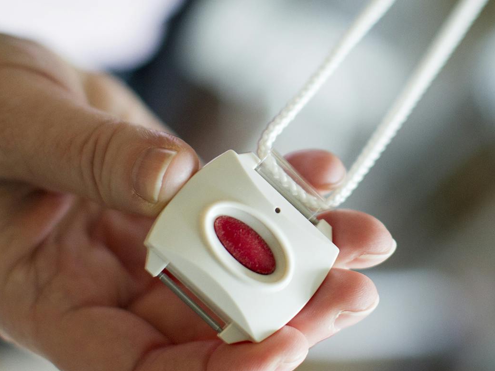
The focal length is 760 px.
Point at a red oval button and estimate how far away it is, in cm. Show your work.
Location: (245, 245)
Opposite edges: (216, 218), (273, 271)
Apparent size = sqrt((273 - 216)^2 + (271 - 218)^2) = 78 px
Real size: about 1.6 cm
Depth = focal length * real size / apparent size = 760 * 1.6 / 78 = 15.6 cm
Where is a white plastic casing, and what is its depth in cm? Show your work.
Location: (220, 268)
Opposite edges: (180, 190), (302, 308)
Apparent size = sqrt((302 - 180)^2 + (308 - 190)^2) = 170 px
Real size: about 3.5 cm
Depth = focal length * real size / apparent size = 760 * 3.5 / 170 = 15.6 cm
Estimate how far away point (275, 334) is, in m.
0.152
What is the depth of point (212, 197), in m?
0.156
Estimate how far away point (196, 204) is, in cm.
15.5
